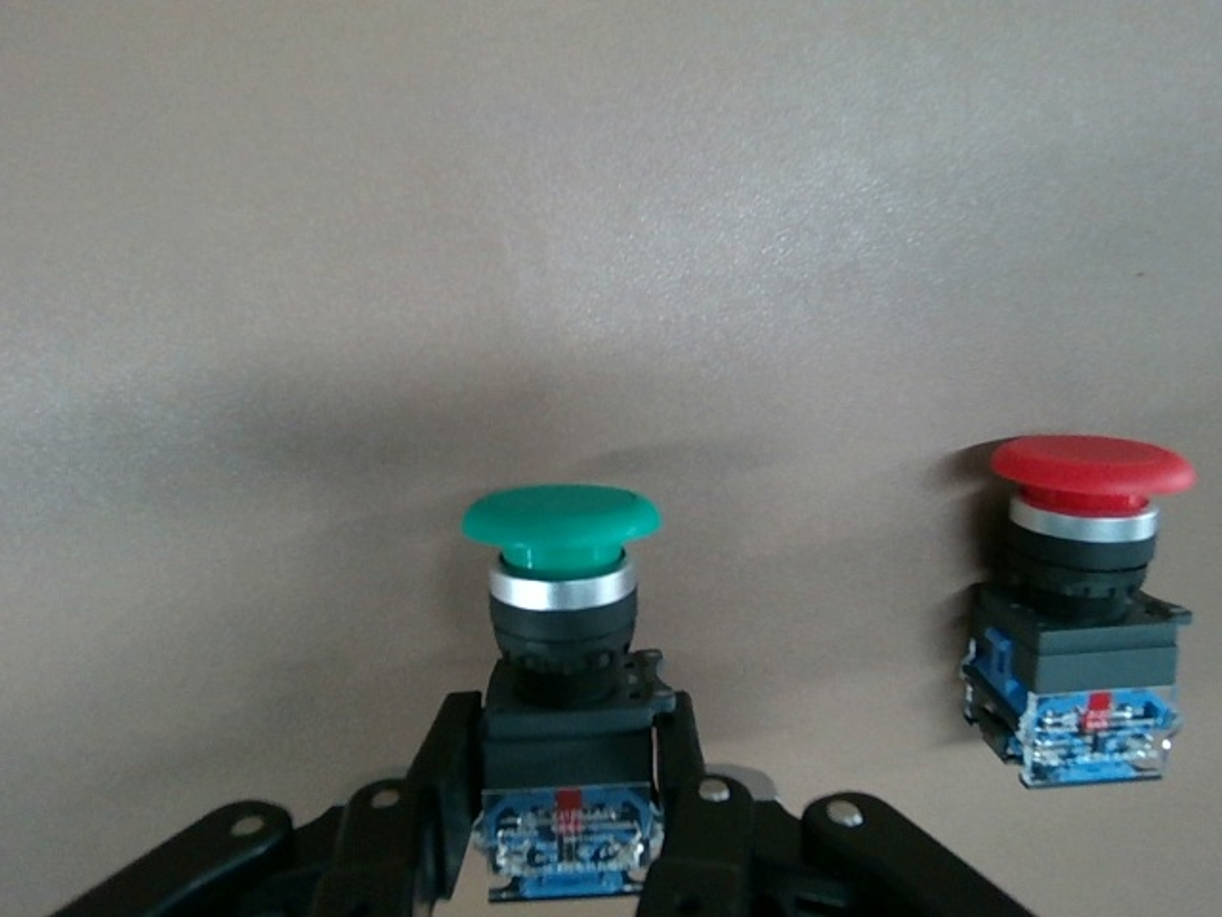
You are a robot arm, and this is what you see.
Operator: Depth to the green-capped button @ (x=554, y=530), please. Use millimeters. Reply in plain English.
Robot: From the viewpoint of this photo, the green-capped button @ (x=554, y=530) is 137 mm away.
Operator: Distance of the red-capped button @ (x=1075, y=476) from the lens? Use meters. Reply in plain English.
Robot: The red-capped button @ (x=1075, y=476) is at a depth of 0.16 m.
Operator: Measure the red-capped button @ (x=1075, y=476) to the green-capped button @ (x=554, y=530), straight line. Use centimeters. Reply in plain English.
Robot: The real-world distance between the red-capped button @ (x=1075, y=476) and the green-capped button @ (x=554, y=530) is approximately 11 cm.
